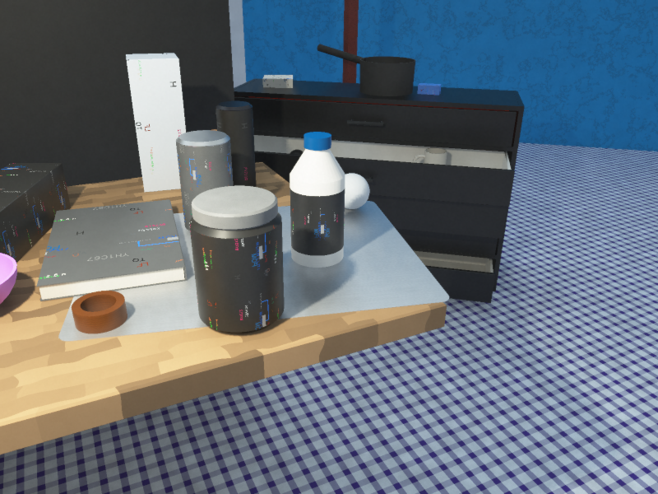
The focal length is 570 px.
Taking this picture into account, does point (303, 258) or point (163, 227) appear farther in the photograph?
point (163, 227)

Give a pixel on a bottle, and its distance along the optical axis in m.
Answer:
[317,204], 0.615 m

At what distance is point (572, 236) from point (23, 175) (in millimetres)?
2035

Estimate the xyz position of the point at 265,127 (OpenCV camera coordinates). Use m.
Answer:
(-0.199, -0.373, 1.763)

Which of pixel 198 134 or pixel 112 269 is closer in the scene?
pixel 112 269

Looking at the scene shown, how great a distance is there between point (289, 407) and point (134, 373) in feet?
2.962

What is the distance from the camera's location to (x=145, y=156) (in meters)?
0.848

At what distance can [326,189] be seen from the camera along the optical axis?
61.0 centimetres

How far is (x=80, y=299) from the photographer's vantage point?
0.542 metres

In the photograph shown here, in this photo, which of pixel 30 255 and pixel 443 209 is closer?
pixel 30 255

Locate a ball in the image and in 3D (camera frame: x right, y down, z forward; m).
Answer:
(355, 191), at (0.037, -0.077, 0.782)

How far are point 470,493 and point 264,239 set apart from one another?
86.1cm

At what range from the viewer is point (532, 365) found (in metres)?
1.485

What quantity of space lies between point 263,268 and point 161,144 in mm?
434

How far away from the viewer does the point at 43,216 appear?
71.9cm

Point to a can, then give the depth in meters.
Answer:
(241, 139), 0.821 meters

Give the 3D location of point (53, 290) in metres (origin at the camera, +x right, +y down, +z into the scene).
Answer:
(-0.280, 0.044, 0.576)

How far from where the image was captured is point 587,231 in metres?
2.289

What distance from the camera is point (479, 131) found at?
5.338 feet

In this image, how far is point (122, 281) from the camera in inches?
23.45
